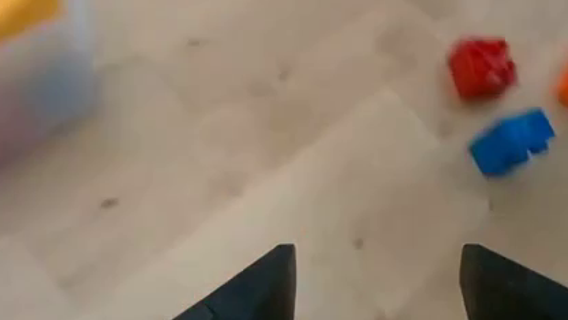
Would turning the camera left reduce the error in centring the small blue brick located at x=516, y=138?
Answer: no
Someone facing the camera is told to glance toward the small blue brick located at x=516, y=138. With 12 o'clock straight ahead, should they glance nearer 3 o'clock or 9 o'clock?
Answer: 9 o'clock
